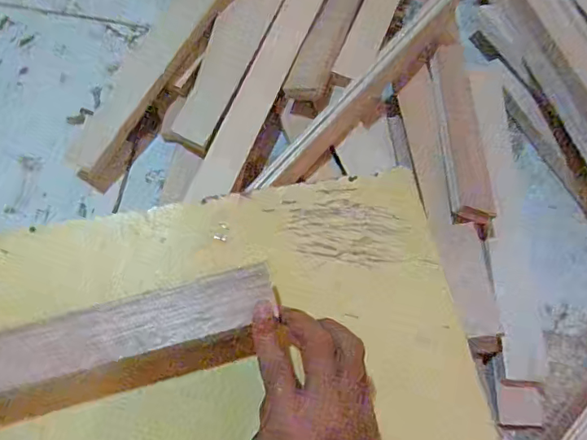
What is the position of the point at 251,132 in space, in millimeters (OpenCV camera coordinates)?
(-47, -95, 535)

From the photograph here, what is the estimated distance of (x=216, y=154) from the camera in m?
0.52

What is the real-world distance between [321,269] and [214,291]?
0.302 feet

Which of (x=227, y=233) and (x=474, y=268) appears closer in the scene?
(x=227, y=233)

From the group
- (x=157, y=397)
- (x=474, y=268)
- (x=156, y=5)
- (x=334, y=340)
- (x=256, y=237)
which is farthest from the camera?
(x=156, y=5)

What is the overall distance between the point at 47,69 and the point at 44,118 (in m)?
0.07

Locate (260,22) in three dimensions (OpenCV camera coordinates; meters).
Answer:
(-0.039, -0.230, 0.565)

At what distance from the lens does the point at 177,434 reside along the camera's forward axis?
1.151 ft

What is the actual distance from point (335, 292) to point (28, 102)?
44.9 centimetres

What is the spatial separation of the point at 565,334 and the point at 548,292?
44mm

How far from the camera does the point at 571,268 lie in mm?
552

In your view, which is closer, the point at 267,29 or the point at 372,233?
the point at 372,233

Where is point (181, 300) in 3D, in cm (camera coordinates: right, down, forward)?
(-7.8, 5.5, 34.2)

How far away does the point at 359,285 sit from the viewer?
0.39 metres

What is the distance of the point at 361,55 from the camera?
574 mm

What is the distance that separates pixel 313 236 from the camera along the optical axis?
0.40 m

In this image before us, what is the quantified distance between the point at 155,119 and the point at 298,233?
0.26 m

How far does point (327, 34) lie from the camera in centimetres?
57.8

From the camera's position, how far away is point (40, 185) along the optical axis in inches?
21.44

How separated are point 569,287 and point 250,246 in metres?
0.36

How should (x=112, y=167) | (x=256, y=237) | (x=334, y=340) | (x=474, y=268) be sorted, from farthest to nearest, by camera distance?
1. (x=112, y=167)
2. (x=474, y=268)
3. (x=256, y=237)
4. (x=334, y=340)

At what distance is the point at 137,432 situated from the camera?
13.75 inches

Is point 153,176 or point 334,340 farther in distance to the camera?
point 153,176
